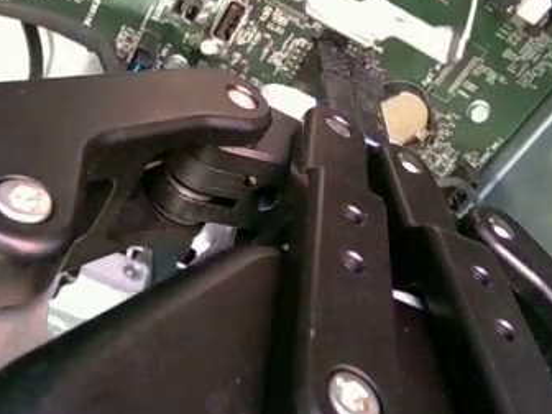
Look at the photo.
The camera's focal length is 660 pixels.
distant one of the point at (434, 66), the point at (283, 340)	the point at (434, 66)
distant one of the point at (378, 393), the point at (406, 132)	the point at (406, 132)
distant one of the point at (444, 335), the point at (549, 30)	the point at (549, 30)
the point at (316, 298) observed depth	7.5 cm
